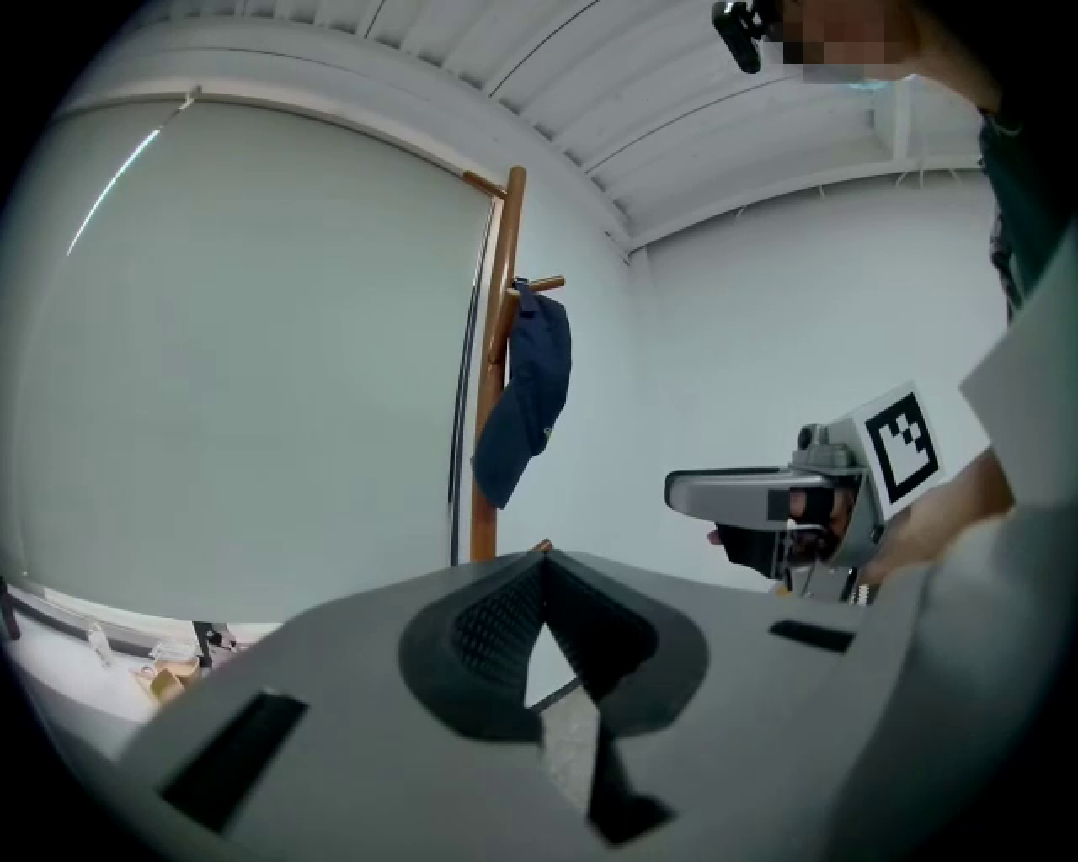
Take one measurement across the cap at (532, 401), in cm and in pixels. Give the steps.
Real size ≈ 6.5 cm
Edge pixels: (501, 393), (562, 409)
Size in the image = √((562 − 501)² + (409 − 393)²) = 63 px
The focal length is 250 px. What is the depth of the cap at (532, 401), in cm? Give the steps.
Depth = focal length × real size / size in the image = 250 × 6.5 / 63 = 25.8 cm
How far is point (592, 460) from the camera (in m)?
1.079
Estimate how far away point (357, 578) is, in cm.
64.7
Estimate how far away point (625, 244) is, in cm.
133.1
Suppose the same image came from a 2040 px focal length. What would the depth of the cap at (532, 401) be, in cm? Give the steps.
Depth = focal length × real size / size in the image = 2040 × 6.5 / 63 = 210.5 cm
